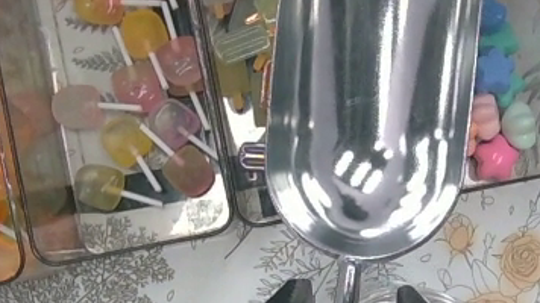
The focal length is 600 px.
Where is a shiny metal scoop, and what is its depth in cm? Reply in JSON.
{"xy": [375, 43], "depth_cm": 17.2}
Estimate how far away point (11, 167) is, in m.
0.225
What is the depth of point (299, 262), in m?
0.300
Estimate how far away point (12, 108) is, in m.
0.231
